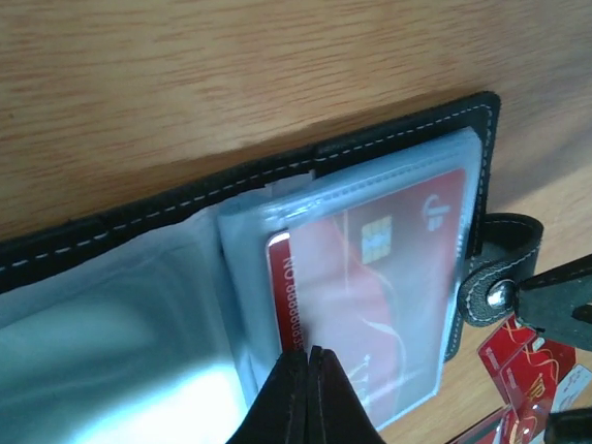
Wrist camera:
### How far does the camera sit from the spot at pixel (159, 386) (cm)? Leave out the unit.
8.6

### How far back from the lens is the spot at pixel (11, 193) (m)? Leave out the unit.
0.064

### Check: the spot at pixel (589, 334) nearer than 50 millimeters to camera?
No

